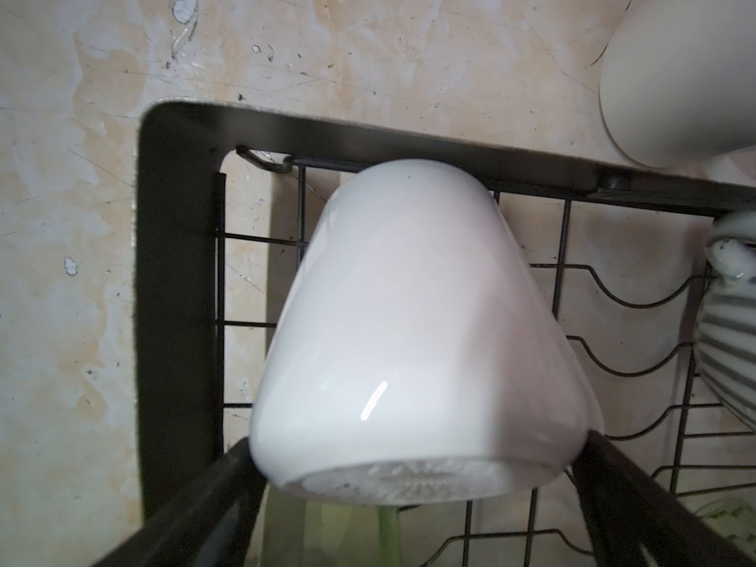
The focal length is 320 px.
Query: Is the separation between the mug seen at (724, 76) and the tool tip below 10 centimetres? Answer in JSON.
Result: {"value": false}
